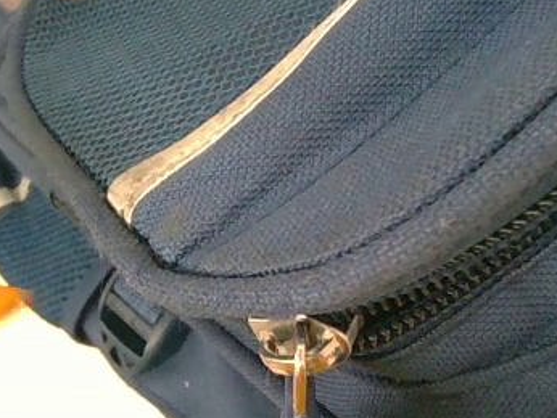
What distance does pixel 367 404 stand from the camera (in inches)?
4.70

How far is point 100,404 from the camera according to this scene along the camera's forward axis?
0.26m

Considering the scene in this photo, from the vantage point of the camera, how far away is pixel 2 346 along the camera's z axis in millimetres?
297

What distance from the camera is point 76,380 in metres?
0.27
